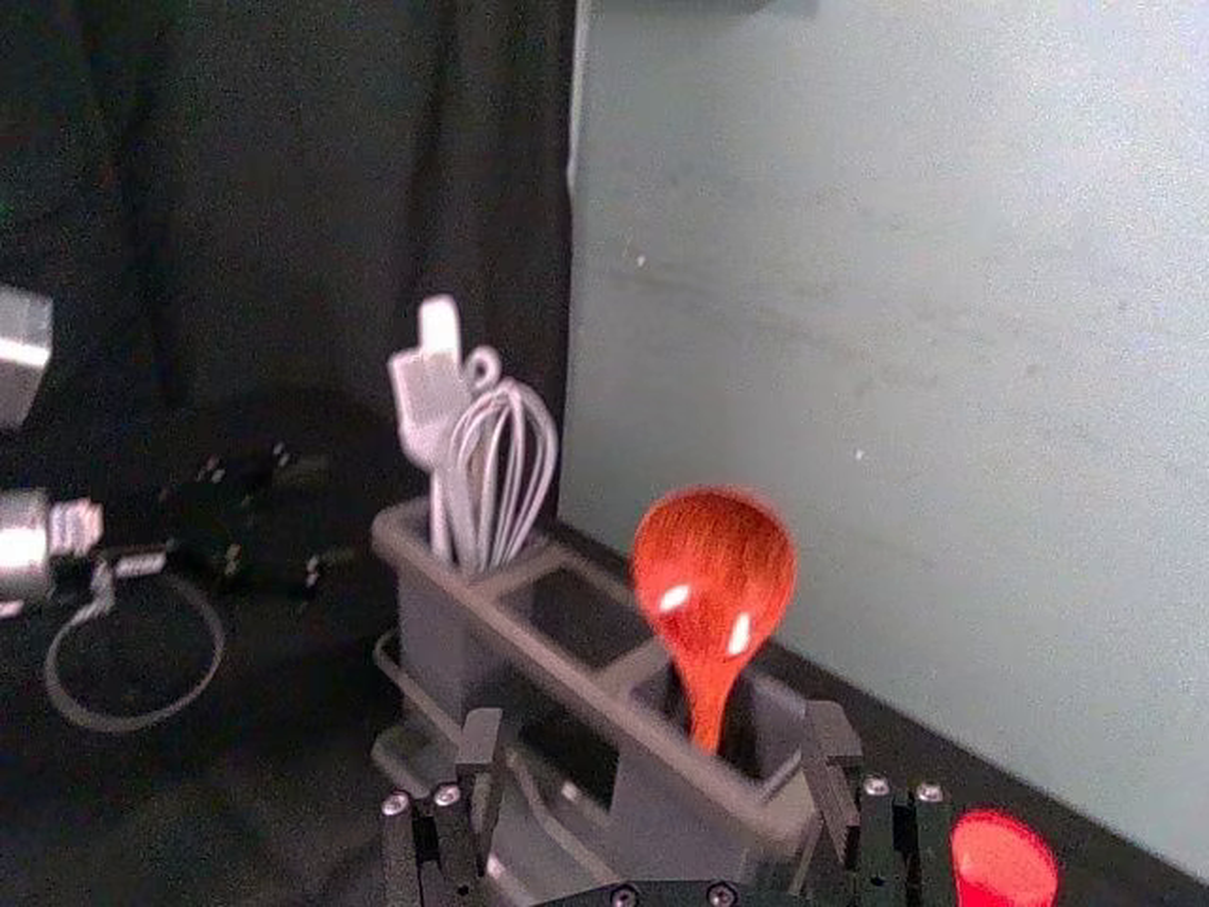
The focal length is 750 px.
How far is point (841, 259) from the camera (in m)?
0.75
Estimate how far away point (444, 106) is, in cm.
84.3
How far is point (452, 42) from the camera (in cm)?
81.7
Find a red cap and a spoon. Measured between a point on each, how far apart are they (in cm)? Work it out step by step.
Red cap: pixel (1005, 868), depth ~ 21.3 cm
Spoon: pixel (715, 562), depth ~ 28.3 cm
Offset in the image plane ~ 10.8 cm
Depth offset = 28.3 - 21.3 = 7.0 cm
Distance = sqrt(offset in the image plane**2 + depth offset**2) = sqrt(10.8**2 + 7.0**2) = 12.9 cm
